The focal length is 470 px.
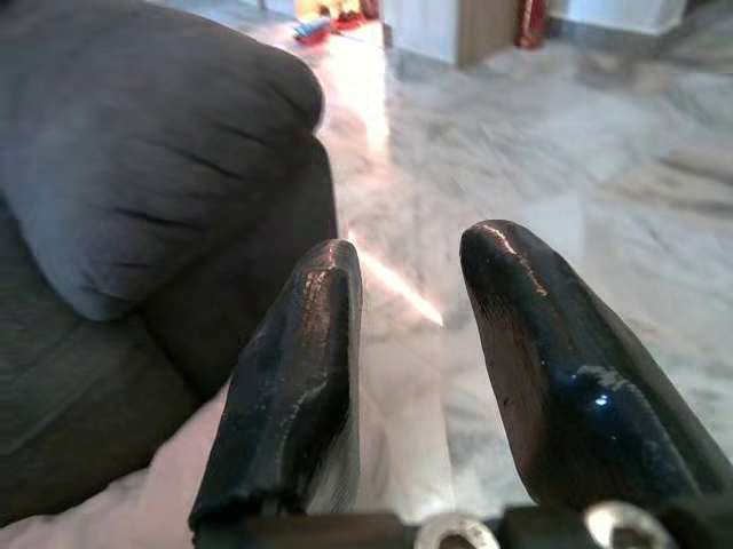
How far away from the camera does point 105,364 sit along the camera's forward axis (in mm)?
378

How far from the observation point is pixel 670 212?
3.289 feet

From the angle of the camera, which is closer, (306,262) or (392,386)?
(306,262)

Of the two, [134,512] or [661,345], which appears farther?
[661,345]

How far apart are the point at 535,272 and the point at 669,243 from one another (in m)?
1.057

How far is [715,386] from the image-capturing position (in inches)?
29.49

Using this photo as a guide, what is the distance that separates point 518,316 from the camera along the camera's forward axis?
0.069 m

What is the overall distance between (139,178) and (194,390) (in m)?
0.231

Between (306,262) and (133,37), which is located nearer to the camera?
(306,262)

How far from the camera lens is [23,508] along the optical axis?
1.245 feet

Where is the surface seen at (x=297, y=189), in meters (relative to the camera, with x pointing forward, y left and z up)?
(0.422, 0.061, 0.068)

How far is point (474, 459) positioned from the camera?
0.688 m

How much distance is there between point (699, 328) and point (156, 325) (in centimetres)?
87.7

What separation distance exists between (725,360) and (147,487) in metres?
0.882

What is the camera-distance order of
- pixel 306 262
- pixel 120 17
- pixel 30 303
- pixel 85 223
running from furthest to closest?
pixel 120 17 > pixel 30 303 > pixel 85 223 > pixel 306 262

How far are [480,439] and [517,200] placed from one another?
1.935ft

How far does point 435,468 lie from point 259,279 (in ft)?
1.386

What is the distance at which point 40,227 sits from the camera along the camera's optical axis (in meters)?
0.351

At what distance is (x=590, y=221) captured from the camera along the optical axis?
1.008 metres

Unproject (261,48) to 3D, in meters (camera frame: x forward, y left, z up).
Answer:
(0.382, 0.084, 0.177)

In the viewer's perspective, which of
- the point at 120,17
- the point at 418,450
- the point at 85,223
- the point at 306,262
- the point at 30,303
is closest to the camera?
the point at 306,262

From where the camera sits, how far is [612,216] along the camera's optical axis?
1.010m

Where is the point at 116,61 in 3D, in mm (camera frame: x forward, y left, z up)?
(386, 206, 168)
